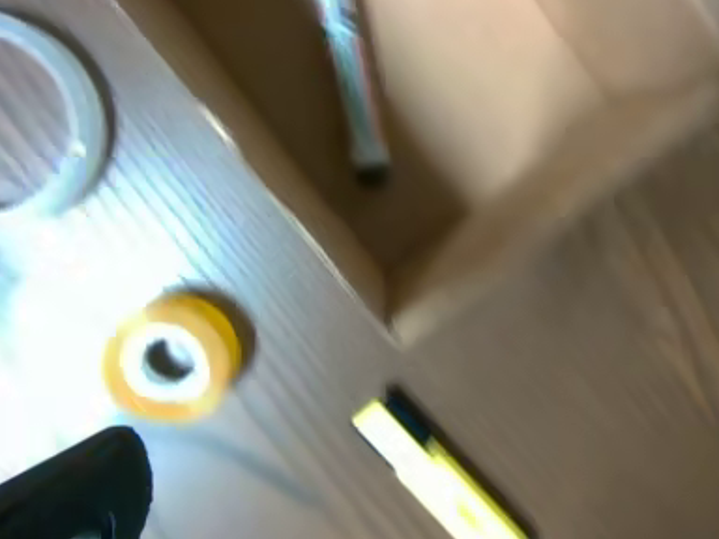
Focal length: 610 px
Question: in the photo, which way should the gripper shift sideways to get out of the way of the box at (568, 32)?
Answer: left

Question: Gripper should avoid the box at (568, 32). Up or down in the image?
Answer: down

